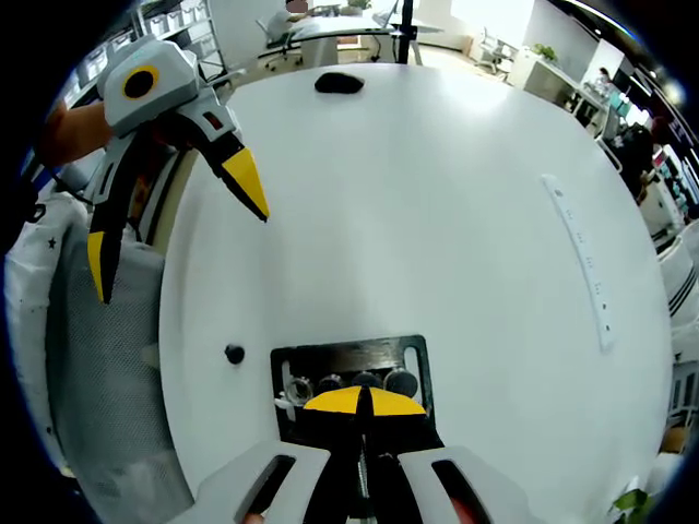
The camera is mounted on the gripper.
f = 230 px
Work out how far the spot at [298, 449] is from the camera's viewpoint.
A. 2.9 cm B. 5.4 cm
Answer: B. 5.4 cm
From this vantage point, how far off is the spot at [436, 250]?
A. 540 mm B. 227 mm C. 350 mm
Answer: B. 227 mm
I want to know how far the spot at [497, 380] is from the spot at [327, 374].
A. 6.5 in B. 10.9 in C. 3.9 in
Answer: A. 6.5 in
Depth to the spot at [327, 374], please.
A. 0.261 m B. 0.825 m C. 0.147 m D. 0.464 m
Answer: C. 0.147 m
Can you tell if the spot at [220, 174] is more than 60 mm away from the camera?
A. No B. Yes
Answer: B. Yes
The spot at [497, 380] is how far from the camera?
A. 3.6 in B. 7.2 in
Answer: B. 7.2 in
